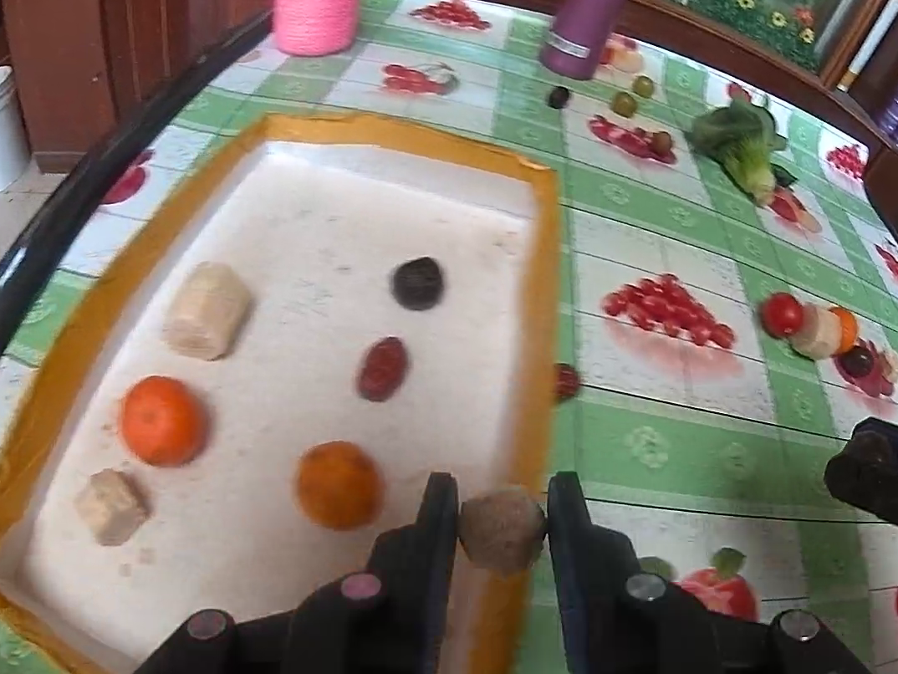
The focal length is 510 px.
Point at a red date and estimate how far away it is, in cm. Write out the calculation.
Location: (382, 368)
Edge pixels: (369, 399), (399, 339)
Apparent span = √((399 - 369)² + (399 - 339)²) = 67 px
Physical span ≈ 2.9 cm
Distance from the camera = focal length · physical span / apparent span = 510 · 2.9 / 67 = 22.1 cm
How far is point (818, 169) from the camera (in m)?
0.561
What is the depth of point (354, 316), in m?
0.237
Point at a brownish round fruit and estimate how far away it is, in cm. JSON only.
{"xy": [501, 528], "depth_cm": 10.9}
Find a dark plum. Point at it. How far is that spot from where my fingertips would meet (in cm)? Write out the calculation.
Where the fingertips would meet: pixel (498, 488), depth ≈ 13.1 cm
Dark plum: pixel (417, 281), depth ≈ 23.8 cm
Forward = object depth - fingertip depth = 23.8 - 13.1 = 10.7 cm
Right of the fingertips ≈ -3.8 cm
Down from the fingertips ≈ -6.9 cm
Straight-line distance = √(forward² + right² + down²) = √(10.7² + (-3.8)² + (-6.9)²) = 13.3 cm
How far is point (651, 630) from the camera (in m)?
0.065
